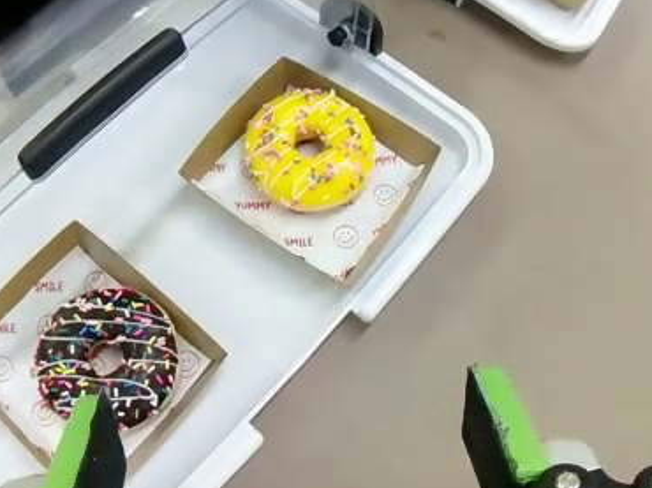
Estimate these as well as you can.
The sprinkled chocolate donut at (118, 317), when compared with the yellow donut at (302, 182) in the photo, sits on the left.
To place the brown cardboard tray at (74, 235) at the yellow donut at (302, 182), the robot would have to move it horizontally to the right in the image.
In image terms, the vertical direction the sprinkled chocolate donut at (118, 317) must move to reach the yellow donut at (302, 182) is up.
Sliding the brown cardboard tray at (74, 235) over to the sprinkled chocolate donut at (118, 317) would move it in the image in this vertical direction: down.
